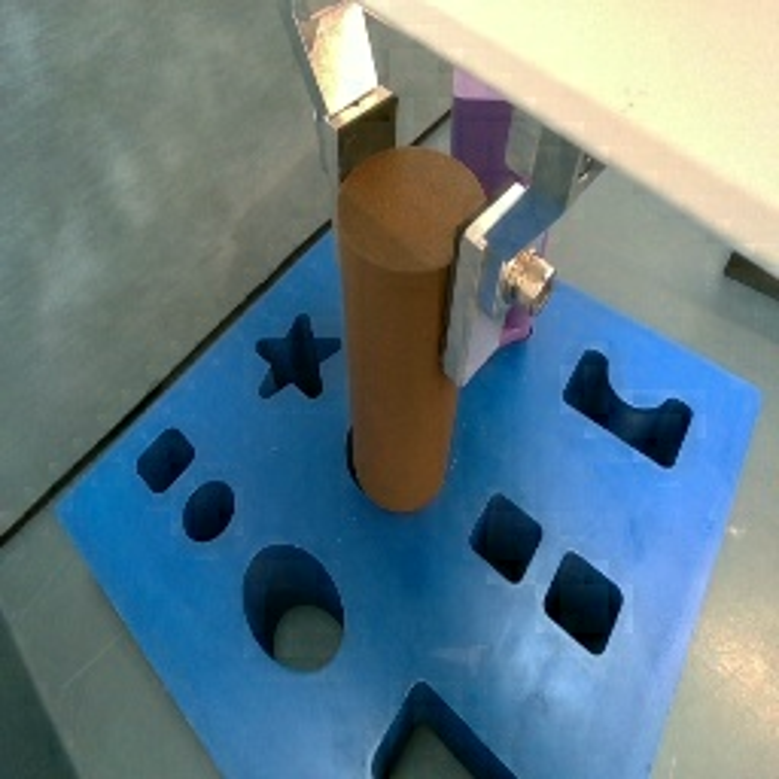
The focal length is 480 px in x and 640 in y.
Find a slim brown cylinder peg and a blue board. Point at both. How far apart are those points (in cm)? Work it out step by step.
Slim brown cylinder peg: pixel (403, 214), depth ~ 12.5 cm
Blue board: pixel (540, 616), depth ~ 17.3 cm
Offset in the image plane ~ 10.9 cm
Depth offset = 17.3 - 12.5 = 4.8 cm
Distance = sqrt(offset in the image plane**2 + depth offset**2) = sqrt(10.9**2 + 4.8**2) = 11.9 cm
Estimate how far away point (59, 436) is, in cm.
27.3
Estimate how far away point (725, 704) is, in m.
0.20
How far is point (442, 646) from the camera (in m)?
0.17
